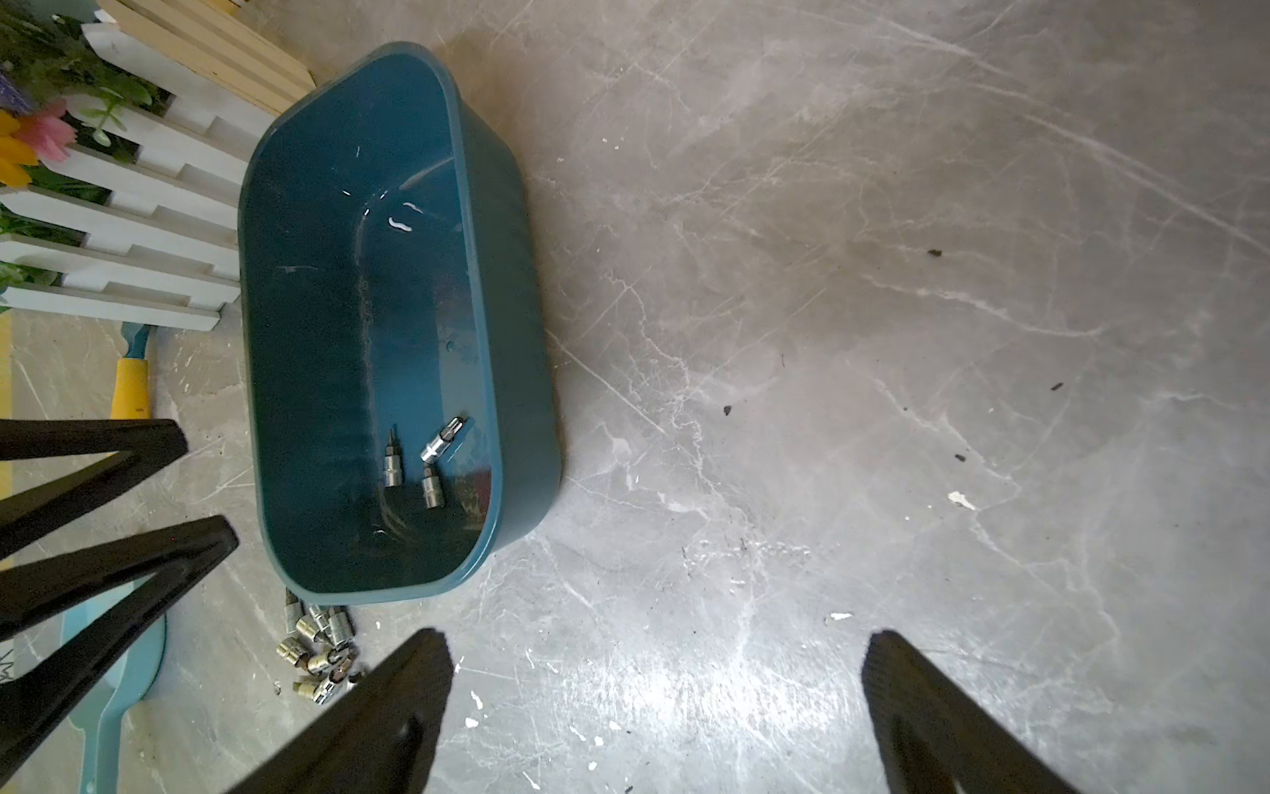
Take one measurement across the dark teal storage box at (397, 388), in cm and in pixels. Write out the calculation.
True size ~ 24.6 cm
Endpoints: (355, 67), (424, 595)
Size in pixels = sqrt((424 - 355)**2 + (595 - 67)**2) = 532 px
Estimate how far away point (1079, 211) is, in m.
0.17
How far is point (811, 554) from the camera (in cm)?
20.3
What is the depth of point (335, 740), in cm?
6.8
